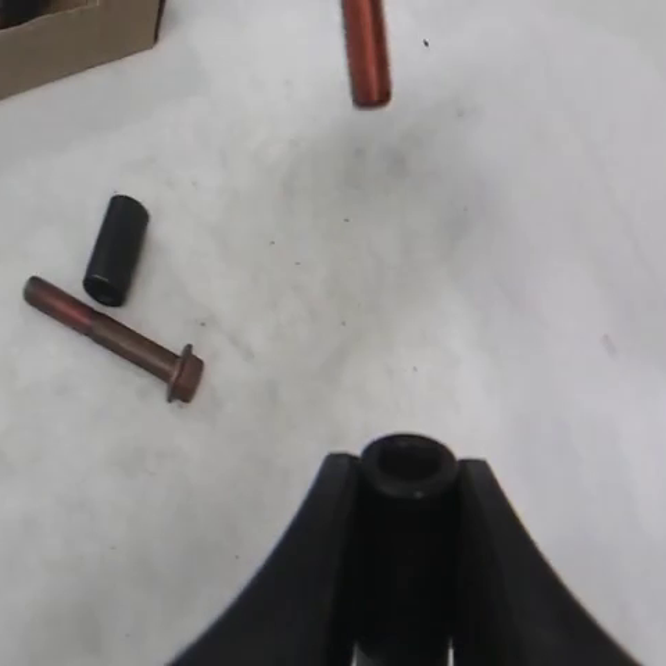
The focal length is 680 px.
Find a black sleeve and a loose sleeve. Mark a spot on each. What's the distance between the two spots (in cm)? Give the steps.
Black sleeve: pixel (407, 486), depth: about 10.0 cm
Loose sleeve: pixel (114, 250), depth: about 25.7 cm
Gap across the image: about 11.7 cm
Depth gap = 25.7 - 10.0 = 15.7 cm
Distance = sqrt(gap across the image^2 + depth gap^2) = sqrt(11.7^2 + 15.7^2) = 19.6 cm
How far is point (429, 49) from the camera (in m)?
0.39
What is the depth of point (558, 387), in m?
0.34
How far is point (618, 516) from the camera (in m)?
0.33
